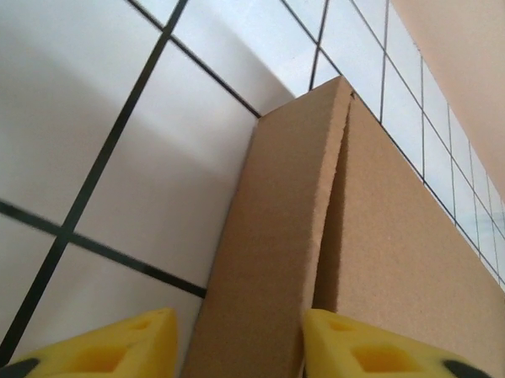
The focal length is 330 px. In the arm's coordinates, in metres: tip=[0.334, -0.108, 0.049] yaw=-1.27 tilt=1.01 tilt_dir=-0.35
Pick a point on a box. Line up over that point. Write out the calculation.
Box: at (277, 252)
Going straight down, the gripper lands at: (159, 318)
Error right in the image ≈ 0.023 m
Error up in the image ≈ 0.023 m
Image right, in the arm's axes = (cos(yaw), sin(yaw)) = (cos(-1.27), sin(-1.27)) = (0.296, -0.955)
Image up, in the arm's axes = (-sin(yaw), cos(yaw)) = (0.955, 0.296)
Move = error right · image right + error up · image up = 0.023 · (0.296, -0.955) + 0.023 · (0.955, 0.296) = (0.029, -0.015) m
Goal = tip + move = (0.334, -0.108) + (0.029, -0.015) = (0.363, -0.123) m
Length of the move = √(0.029² + (-0.015)²) = 0.033 m
Already lined up (within 0.02 m)? 0.033 ≥ 0.02, so no
